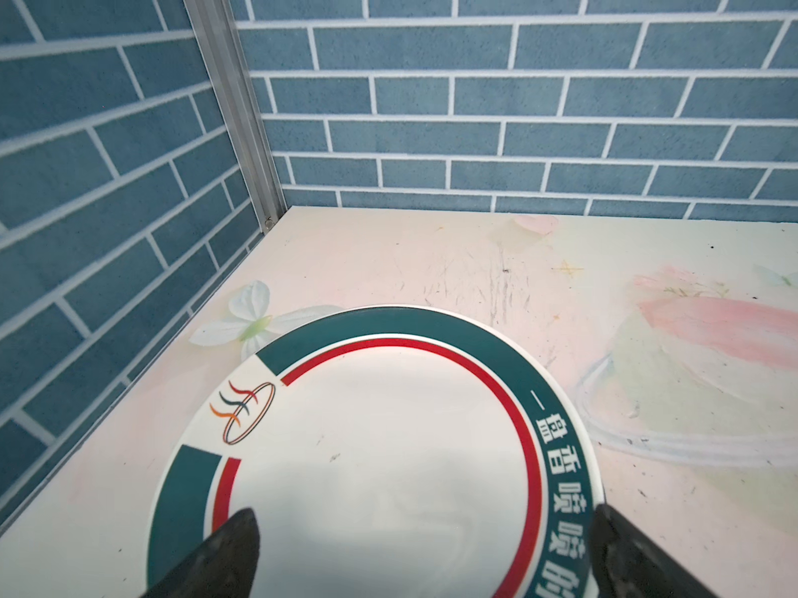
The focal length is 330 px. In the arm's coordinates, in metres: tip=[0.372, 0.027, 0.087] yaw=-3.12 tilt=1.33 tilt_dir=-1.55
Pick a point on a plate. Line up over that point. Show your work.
Plate: pixel (399, 443)
Spot straight below the gripper: (422, 591)
Offset right in the image: about -0.012 m
Offset up in the image: about 0.049 m
Image right, in the arm's axes = (cos(yaw), sin(yaw)) = (cos(-3.12), sin(-3.12)) = (-1.000, -0.022)
Image up, in the arm's axes = (-sin(yaw), cos(yaw)) = (0.022, -1.000)
Move = offset right * image right + offset up * image up = -0.012 * (-1.000, -0.022) + 0.049 * (0.022, -1.000) = (0.013, -0.049) m
New position = tip + move = (0.372, 0.027) + (0.013, -0.049) = (0.385, -0.022) m
Length of the move = sqrt(0.013^2 + (-0.049)^2) = 0.051 m
Lined up before the move (within 0.02 m)? 0.051 >= 0.02, so no
